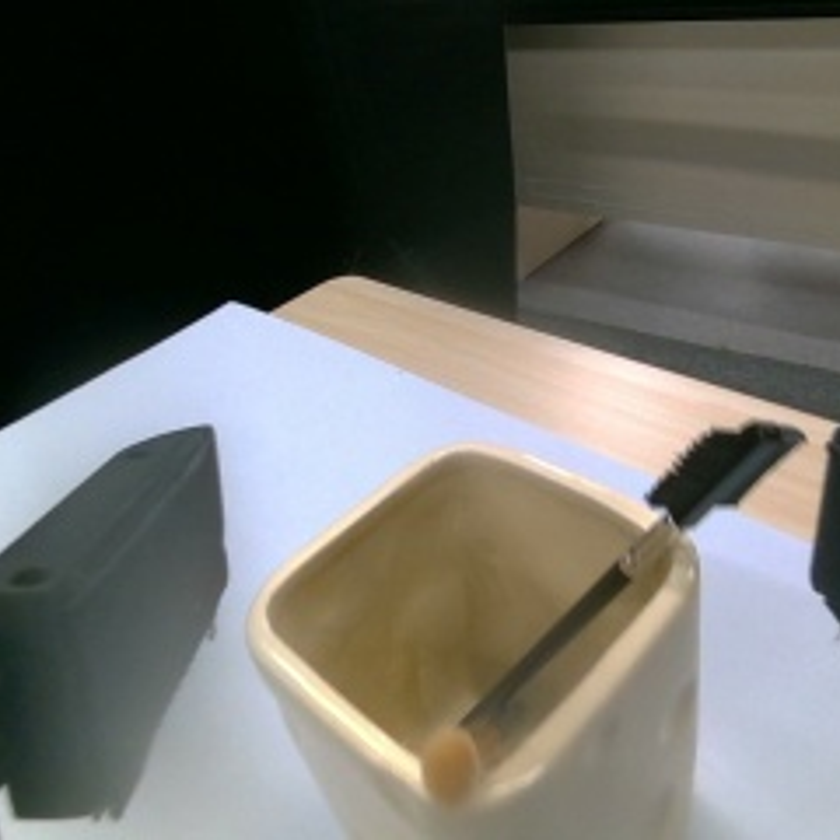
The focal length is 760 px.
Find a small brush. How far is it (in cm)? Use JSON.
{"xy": [726, 463], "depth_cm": 14.2}
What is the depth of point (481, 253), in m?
1.294
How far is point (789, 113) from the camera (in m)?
1.236
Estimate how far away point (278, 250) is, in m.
0.996
